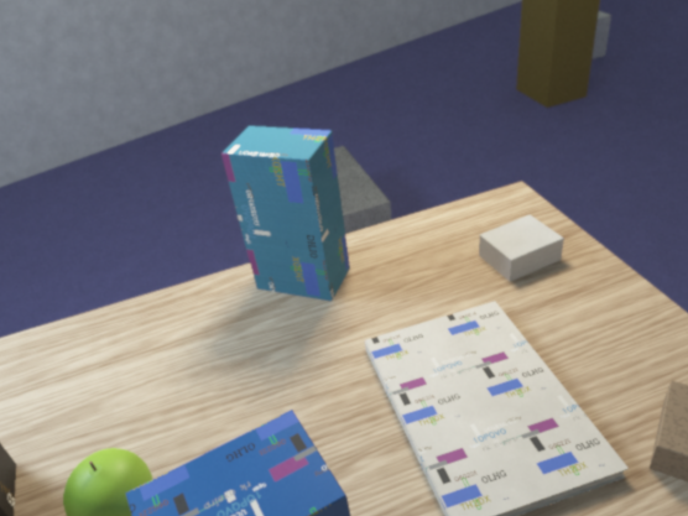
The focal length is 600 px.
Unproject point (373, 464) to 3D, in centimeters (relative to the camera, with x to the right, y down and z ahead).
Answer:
(2.4, 17.0, 49.6)

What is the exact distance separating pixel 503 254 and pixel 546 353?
0.401 ft

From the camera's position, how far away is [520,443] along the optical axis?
1.586 ft

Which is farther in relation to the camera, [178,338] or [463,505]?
[178,338]

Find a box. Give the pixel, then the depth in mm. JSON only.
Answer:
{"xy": [520, 248], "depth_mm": 650}

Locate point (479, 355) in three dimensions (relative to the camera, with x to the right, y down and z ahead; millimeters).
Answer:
(125, 90, 560)

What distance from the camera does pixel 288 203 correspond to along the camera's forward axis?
595 millimetres

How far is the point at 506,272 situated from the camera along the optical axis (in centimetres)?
65.3

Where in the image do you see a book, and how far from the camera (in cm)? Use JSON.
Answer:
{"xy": [489, 418], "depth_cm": 50.5}

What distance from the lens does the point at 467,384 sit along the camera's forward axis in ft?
1.76

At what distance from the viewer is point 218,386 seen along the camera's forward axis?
581 mm

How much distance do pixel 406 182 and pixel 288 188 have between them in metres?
1.90

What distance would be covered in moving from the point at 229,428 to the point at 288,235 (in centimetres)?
20.0

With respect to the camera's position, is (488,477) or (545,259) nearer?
(488,477)

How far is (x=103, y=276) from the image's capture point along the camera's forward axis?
2.16 meters

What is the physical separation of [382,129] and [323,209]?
91.08 inches

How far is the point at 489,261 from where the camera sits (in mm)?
679

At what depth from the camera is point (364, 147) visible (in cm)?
271.6

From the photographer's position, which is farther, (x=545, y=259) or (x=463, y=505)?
(x=545, y=259)
